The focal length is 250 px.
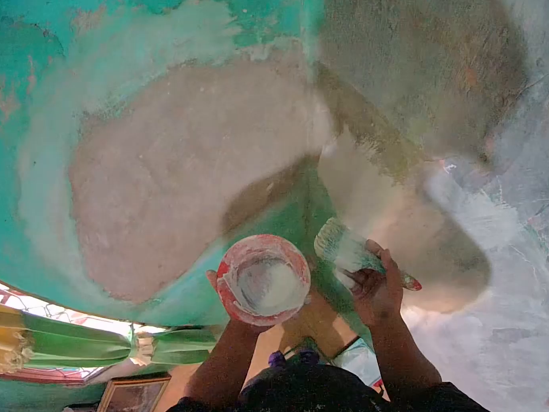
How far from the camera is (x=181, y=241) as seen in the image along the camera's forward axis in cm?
57.8

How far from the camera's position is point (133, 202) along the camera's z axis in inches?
15.33

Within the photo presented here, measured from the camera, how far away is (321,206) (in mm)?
838

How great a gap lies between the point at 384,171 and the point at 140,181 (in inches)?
17.74

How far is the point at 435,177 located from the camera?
0.338 meters

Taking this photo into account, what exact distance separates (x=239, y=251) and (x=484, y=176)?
0.406 m

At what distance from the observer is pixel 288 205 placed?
32.89 inches

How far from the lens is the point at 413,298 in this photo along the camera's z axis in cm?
61.7

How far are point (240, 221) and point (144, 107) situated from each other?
465 millimetres

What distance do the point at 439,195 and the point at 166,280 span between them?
709 mm

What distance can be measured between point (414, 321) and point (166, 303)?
85.1 centimetres

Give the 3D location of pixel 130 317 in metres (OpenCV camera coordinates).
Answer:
(-0.496, 0.375, 0.669)

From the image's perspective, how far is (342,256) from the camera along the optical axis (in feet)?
1.101

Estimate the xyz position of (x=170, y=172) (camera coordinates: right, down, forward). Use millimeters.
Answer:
(-187, -61, 413)

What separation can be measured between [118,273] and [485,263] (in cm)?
76.5

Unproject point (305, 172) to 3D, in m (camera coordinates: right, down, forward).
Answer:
(0.090, -0.098, 0.722)

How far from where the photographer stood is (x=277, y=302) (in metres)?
0.382

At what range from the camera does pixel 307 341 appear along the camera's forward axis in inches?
62.13
